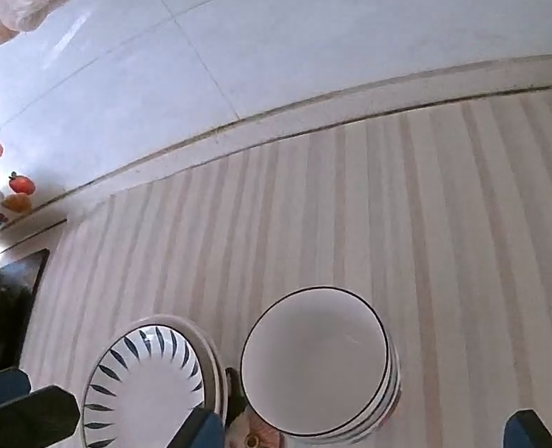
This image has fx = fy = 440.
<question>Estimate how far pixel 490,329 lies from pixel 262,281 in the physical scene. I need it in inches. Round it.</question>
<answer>10 inches.</answer>
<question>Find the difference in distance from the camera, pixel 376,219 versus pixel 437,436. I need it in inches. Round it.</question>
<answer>6 inches.</answer>
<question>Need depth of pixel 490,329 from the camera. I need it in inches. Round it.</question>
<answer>13 inches.</answer>
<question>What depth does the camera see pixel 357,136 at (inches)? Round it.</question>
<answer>22 inches.</answer>
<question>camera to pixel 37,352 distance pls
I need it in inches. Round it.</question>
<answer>24 inches.</answer>
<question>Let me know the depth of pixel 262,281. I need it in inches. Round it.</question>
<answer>19 inches.</answer>
